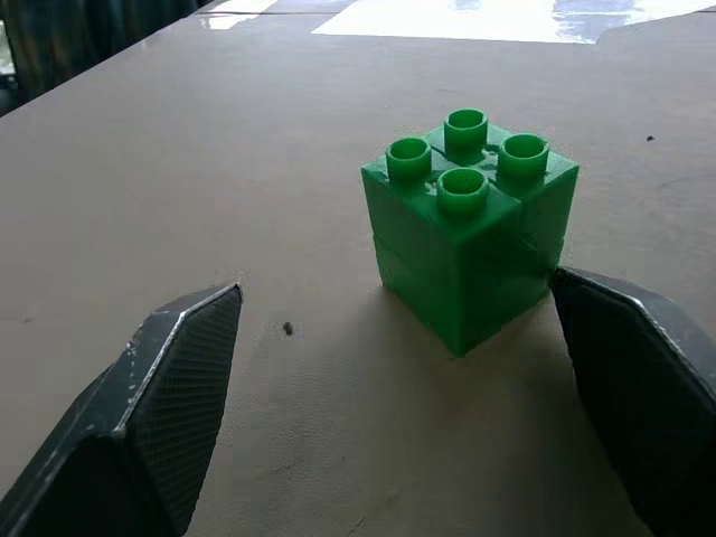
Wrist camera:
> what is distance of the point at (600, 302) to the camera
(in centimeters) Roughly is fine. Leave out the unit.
8
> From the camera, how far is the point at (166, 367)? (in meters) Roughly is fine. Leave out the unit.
0.06
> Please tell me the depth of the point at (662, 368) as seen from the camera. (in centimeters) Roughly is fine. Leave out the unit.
6
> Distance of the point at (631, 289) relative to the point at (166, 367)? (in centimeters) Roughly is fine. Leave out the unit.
8
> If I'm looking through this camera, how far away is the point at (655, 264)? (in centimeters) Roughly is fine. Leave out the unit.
12
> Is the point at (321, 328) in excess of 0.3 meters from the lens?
no
